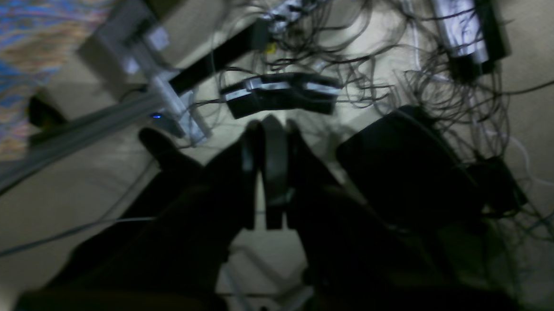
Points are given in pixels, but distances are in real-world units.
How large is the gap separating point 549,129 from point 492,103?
0.110 metres

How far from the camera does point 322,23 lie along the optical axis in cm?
44.5

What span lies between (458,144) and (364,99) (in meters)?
0.206

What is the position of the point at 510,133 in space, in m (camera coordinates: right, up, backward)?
(0.430, 0.040, -0.479)

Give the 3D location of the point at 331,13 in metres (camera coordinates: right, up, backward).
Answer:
(0.093, 0.242, -0.438)

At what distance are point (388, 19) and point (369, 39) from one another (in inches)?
1.57

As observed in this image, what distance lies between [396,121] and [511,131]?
20.6 cm

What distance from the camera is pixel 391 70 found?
460 mm

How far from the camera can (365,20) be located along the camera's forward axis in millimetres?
433

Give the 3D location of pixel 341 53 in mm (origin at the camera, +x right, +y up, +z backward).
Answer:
(113, 182, -458)

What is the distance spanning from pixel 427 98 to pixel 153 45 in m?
0.540

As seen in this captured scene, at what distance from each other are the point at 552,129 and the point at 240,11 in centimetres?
59.7

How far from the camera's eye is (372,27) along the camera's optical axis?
436 mm

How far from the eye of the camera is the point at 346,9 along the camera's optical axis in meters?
0.431

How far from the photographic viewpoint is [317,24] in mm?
446

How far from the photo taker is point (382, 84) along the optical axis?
47.2 centimetres

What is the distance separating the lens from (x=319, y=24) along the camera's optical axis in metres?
0.446

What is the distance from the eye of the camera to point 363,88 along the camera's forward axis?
0.479 metres
